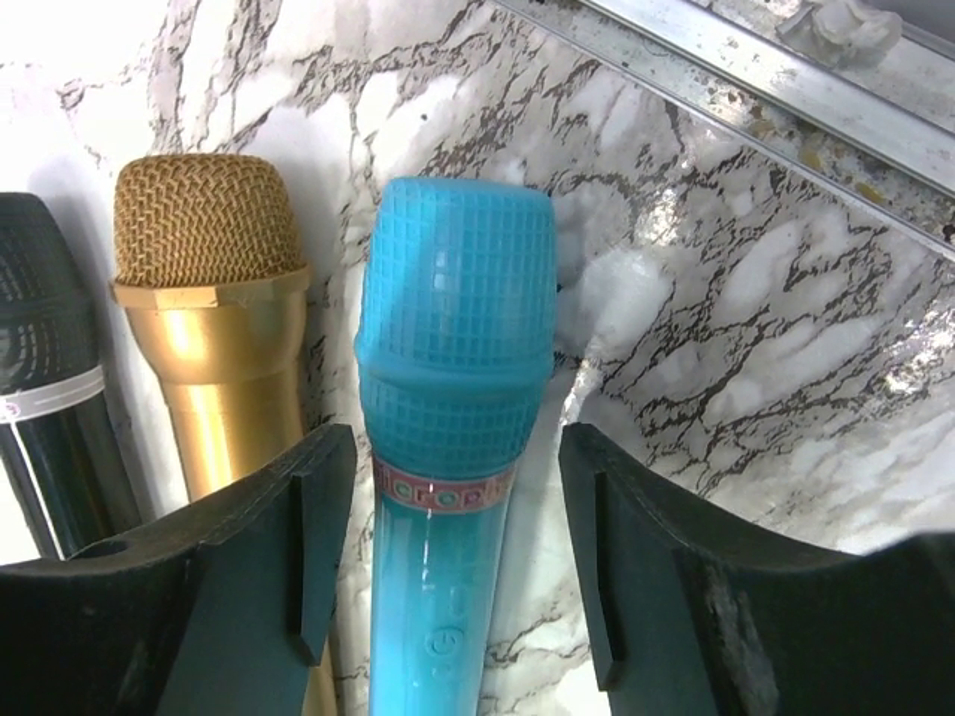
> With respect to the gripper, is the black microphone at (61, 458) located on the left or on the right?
left
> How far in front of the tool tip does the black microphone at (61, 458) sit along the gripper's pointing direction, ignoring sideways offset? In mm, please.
21mm
